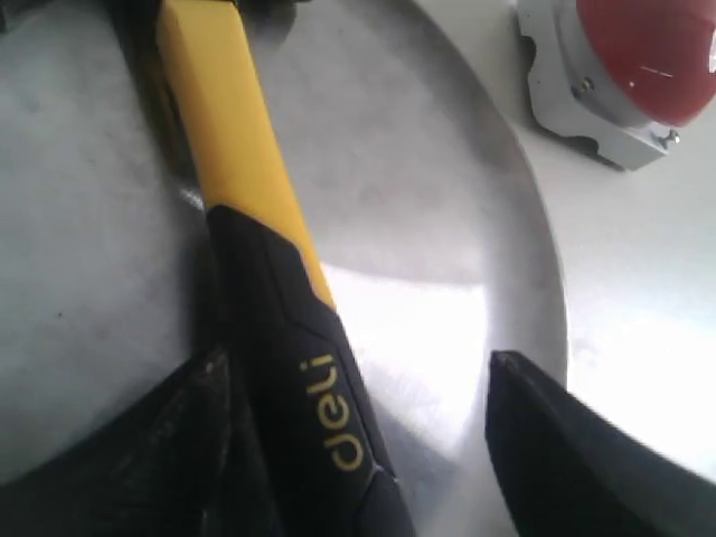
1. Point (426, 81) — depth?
231 mm
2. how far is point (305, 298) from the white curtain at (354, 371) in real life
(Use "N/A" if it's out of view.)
N/A
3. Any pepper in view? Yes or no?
no
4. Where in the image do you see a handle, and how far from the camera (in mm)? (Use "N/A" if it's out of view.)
(241, 168), 144 mm
